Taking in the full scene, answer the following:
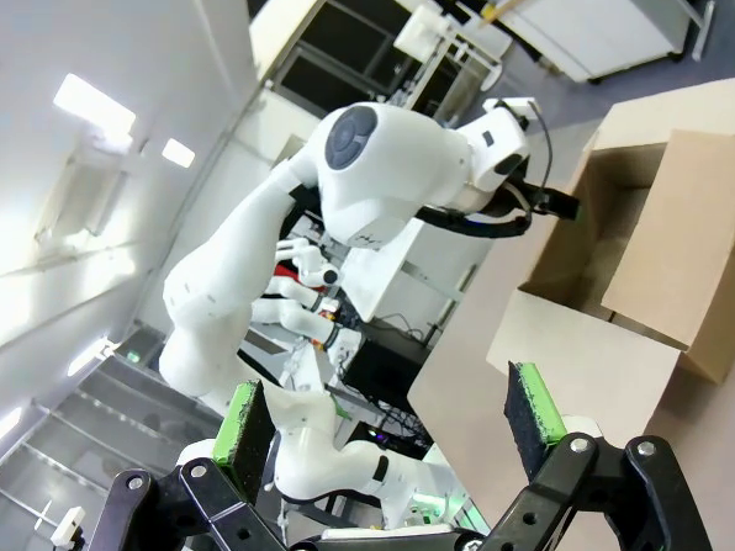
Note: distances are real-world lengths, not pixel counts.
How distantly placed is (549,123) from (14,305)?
153.32 inches

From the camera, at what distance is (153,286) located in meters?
4.84

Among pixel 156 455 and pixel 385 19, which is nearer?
pixel 156 455

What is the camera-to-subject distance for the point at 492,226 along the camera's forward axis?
0.52 m

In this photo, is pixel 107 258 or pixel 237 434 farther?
pixel 107 258

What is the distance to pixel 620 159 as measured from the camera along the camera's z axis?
60.5 centimetres

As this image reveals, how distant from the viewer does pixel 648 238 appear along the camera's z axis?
423mm

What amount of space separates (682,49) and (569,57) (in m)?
0.79

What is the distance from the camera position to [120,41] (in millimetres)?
2160

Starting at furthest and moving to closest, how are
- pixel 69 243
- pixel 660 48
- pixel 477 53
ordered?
1. pixel 477 53
2. pixel 69 243
3. pixel 660 48

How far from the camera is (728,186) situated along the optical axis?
0.35 metres

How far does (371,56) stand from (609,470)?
5612 millimetres

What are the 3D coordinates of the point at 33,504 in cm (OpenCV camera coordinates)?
(-257.0, 175.4, 244.9)

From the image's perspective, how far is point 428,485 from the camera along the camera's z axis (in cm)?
89.8

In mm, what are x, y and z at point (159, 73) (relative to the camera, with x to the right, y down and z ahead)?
(-1514, -1478, 2817)

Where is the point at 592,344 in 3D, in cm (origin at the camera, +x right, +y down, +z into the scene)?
(25.7, 7.8, 46.7)

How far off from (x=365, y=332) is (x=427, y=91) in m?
3.56

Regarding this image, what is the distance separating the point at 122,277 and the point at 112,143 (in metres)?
1.68

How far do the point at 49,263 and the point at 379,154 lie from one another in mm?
3080

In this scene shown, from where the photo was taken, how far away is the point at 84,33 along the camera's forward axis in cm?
182.2

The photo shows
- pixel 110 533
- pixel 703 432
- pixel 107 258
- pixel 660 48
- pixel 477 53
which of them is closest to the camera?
pixel 110 533

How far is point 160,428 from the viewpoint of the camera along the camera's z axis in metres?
3.86

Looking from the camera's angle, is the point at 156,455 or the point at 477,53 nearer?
the point at 156,455
